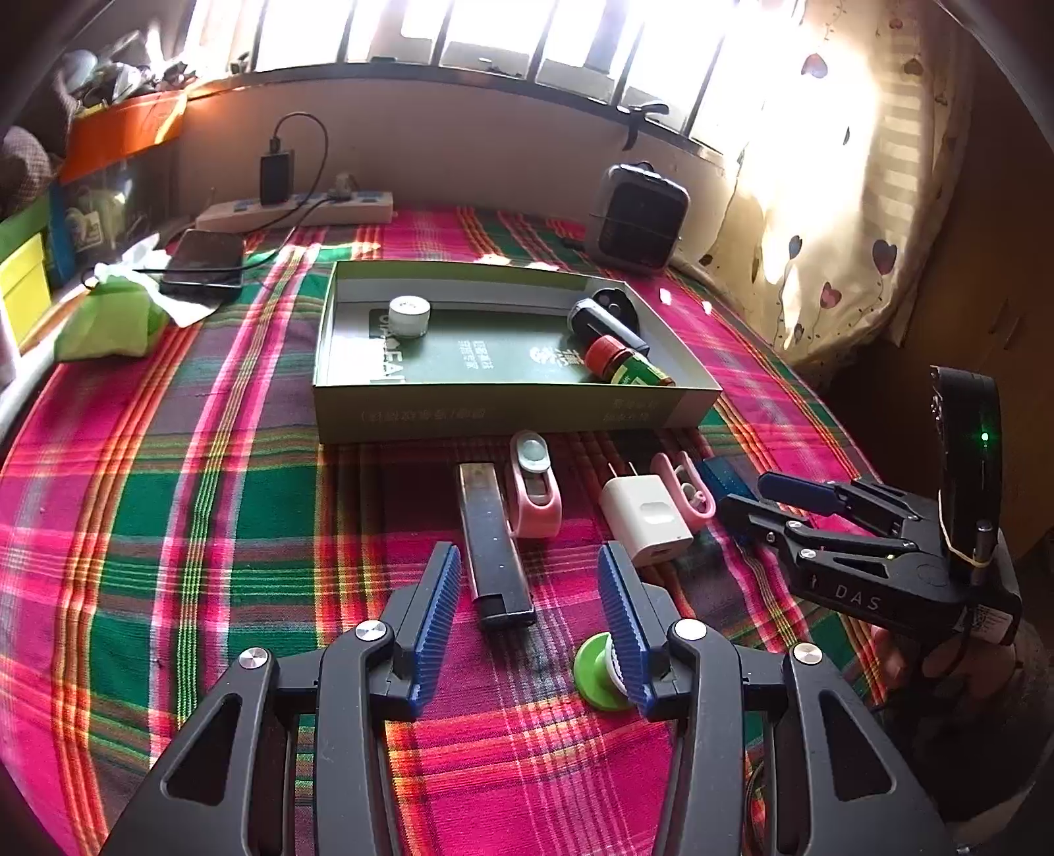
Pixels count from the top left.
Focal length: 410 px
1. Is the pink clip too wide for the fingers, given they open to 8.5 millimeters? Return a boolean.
true
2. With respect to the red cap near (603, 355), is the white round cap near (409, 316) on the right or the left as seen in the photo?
left
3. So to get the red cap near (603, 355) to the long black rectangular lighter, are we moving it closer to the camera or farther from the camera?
closer
